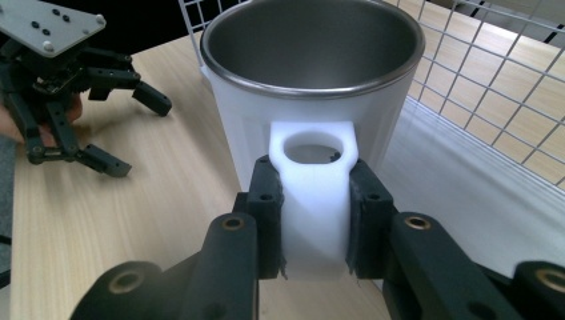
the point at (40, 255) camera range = 0.23 m.
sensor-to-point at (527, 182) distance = 0.22 m.
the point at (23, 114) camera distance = 0.22 m.
